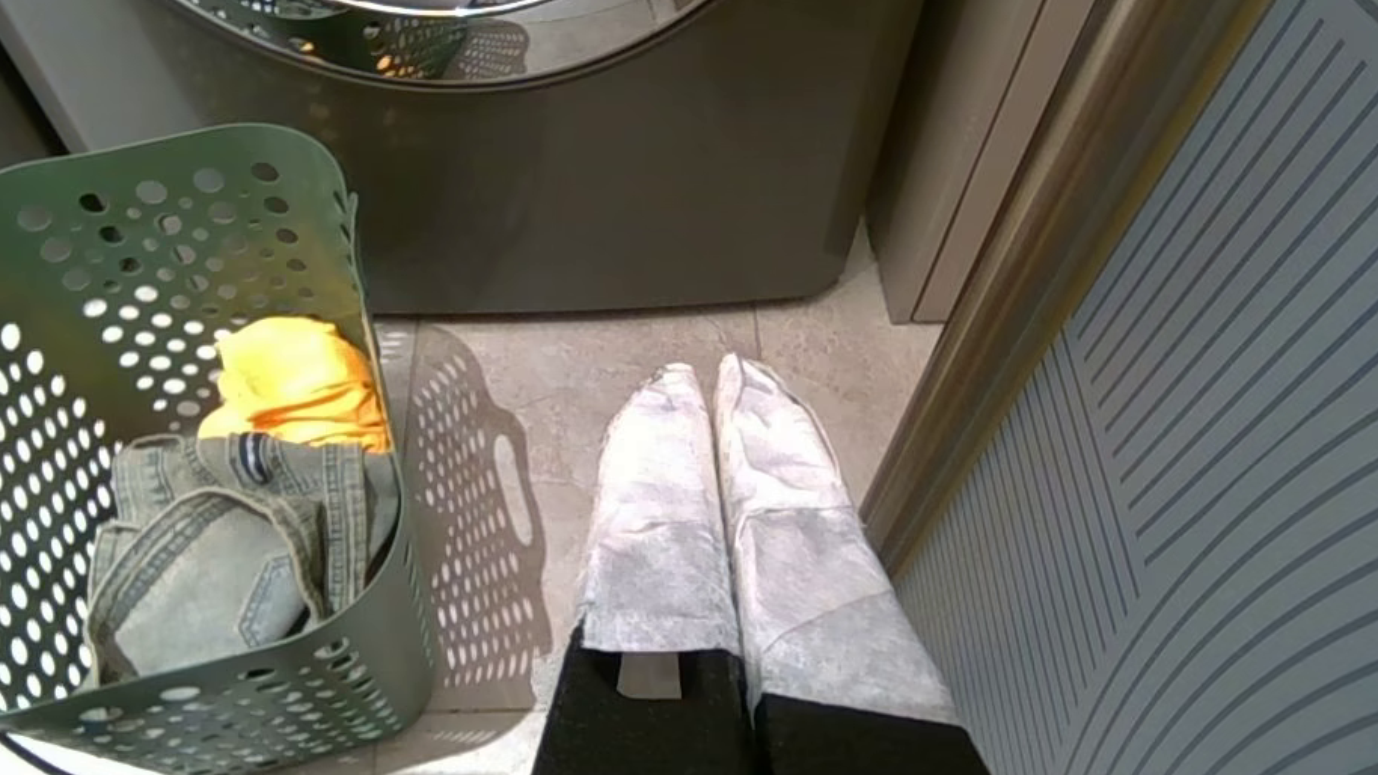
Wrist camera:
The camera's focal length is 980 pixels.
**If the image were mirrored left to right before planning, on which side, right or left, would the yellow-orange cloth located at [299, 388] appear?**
Right

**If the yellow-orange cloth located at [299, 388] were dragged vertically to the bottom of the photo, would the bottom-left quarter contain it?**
Yes

